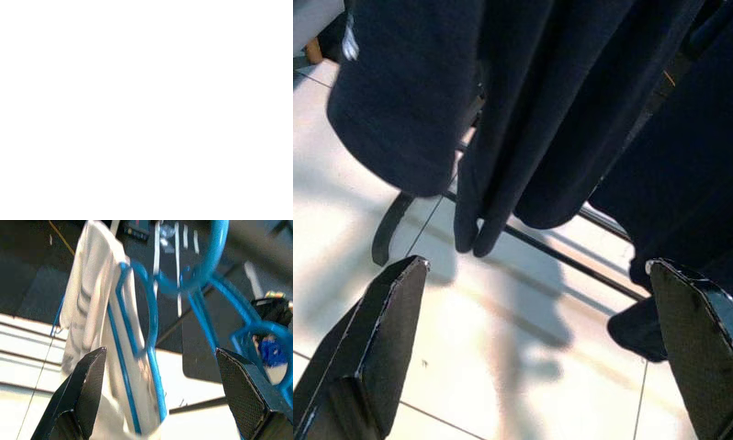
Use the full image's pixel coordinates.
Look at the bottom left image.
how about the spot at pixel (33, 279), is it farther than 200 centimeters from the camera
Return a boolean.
false

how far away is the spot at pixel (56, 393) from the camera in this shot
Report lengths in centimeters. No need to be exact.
7 centimeters

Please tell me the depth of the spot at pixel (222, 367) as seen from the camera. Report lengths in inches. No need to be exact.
4 inches

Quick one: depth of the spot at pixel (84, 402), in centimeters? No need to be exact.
7 centimeters

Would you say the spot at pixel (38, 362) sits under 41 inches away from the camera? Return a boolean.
true

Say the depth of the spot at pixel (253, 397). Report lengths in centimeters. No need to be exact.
7 centimeters

